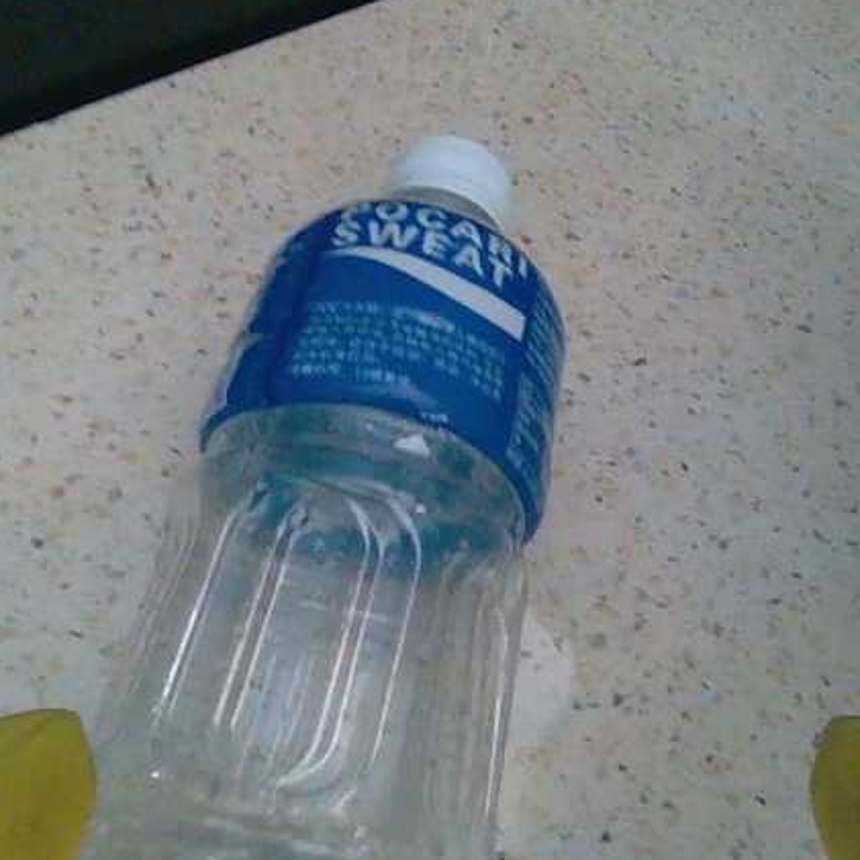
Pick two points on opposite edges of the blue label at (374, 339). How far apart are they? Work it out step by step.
Actual size ~ 5.5 cm
Edges: (253, 307), (557, 389)
Size in the image = sqrt((557 - 253)**2 + (389 - 307)**2) = 315 px
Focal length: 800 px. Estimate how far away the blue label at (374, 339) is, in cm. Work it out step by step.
Distance = focal length * actual size / size in the image = 800 * 5.5 / 315 = 14.0 cm
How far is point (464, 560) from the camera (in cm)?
12.0
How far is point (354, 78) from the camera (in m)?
0.26
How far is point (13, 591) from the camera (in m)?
0.16
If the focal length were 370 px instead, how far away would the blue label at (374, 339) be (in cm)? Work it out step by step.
Distance = focal length * actual size / size in the image = 370 * 5.5 / 315 = 6.5 cm
